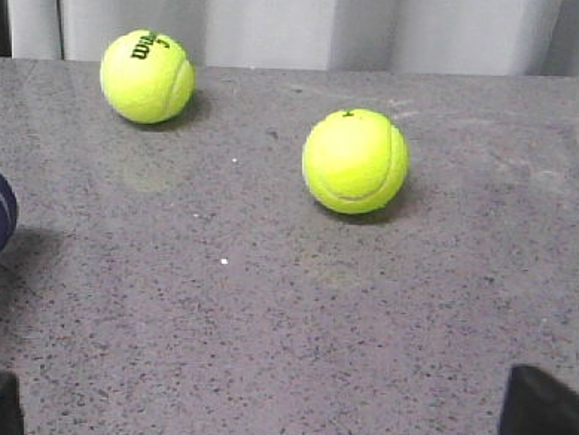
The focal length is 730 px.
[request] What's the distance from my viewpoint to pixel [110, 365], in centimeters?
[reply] 36.9 centimeters
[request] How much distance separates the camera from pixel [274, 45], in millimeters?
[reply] 651 millimeters
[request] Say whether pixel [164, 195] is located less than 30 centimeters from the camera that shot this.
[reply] No
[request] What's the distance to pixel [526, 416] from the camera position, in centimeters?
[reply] 10.5 centimeters
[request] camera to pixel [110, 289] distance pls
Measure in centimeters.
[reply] 41.3 centimeters
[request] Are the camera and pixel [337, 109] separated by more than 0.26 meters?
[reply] Yes
